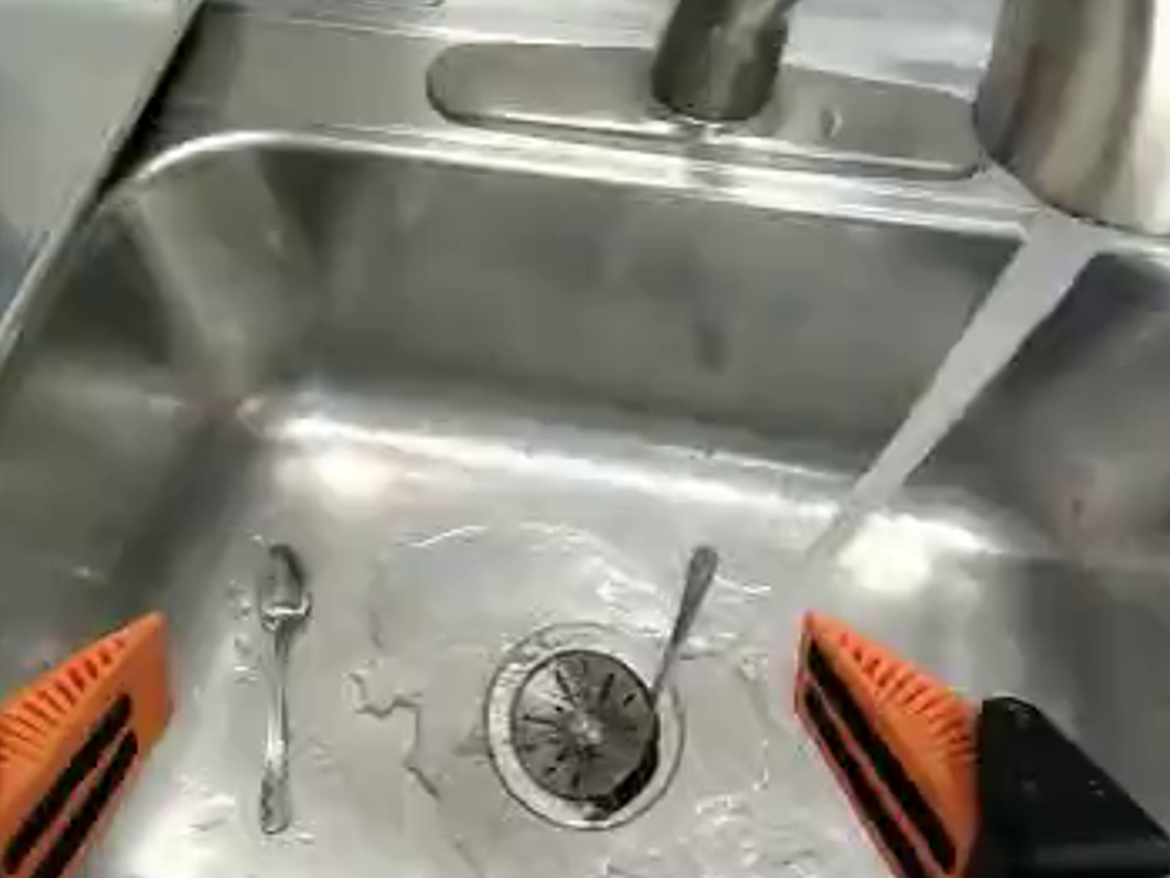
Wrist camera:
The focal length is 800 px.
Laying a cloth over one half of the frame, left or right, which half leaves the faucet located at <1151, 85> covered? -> Right.
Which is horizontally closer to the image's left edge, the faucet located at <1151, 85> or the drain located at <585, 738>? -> The drain.
